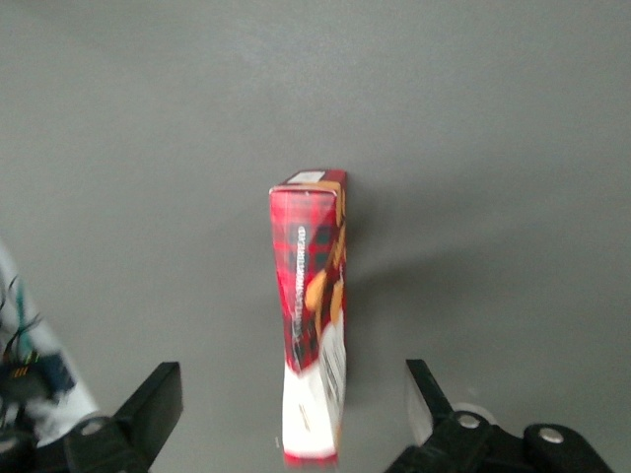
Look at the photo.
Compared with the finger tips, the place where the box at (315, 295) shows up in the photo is higher.
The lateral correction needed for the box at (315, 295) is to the right.
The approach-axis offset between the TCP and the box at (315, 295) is 8.7 centimetres.
